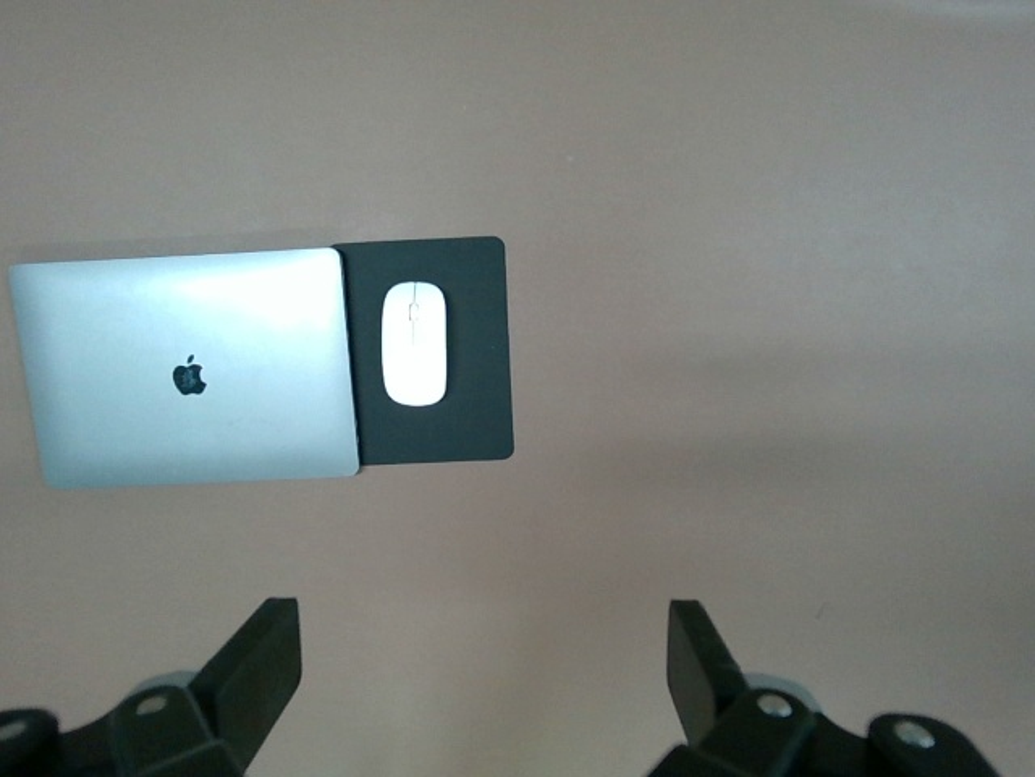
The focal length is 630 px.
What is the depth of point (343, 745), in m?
0.646
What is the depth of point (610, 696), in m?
0.640
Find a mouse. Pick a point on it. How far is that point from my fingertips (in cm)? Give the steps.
Where the fingertips would meet: pixel (483, 632), depth ≈ 16.4 cm
Mouse: pixel (416, 340), depth ≈ 57.1 cm
Ahead = object depth - fingertip depth = 57.1 - 16.4 = 40.7 cm
Right of the fingertips ≈ -8.6 cm
Down from the fingertips ≈ -11.2 cm
Total distance = √(ahead² + right² + down²) = √(40.7² + (-8.6)² + (-11.2)²) = 43.1 cm
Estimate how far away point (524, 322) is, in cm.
58.2
